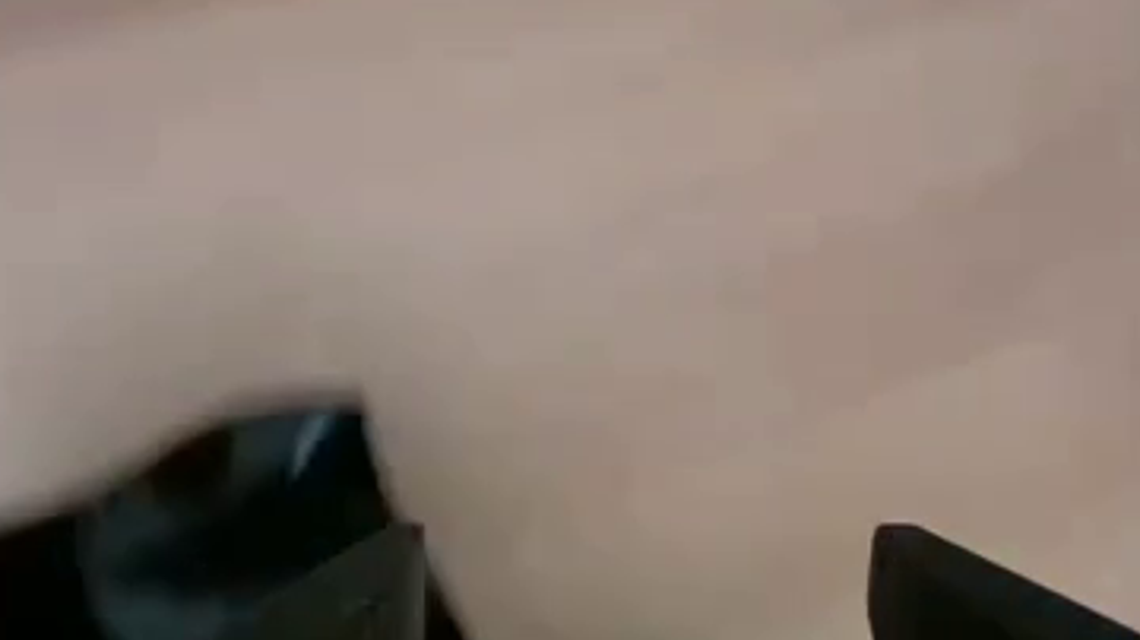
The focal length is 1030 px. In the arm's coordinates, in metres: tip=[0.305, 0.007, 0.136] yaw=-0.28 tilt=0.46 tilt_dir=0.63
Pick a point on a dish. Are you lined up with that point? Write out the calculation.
Dish: pixel (150, 562)
Spot straight below the gripper: (388, 477)
Error right in the image: about -0.055 m
Error up in the image: about -0.016 m
Image right, in the arm's axes = (cos(yaw), sin(yaw)) = (cos(-0.28), sin(-0.28)) = (0.961, -0.276)
Image up, in the arm's axes = (-sin(yaw), cos(yaw)) = (0.276, 0.961)
Move = error right * image right + error up * image up = -0.055 * (0.961, -0.276) + (-0.016) * (0.276, 0.961) = (-0.057, 0.000) m
Target = tip + move = (0.305, 0.007) + (-0.057, 0.000) = (0.248, 0.007) m
Distance to move = sqrt((-0.057)^2 + 0.000^2) = 0.057 m
Lined up (within 0.02 m)? 0.057 >= 0.02, so no
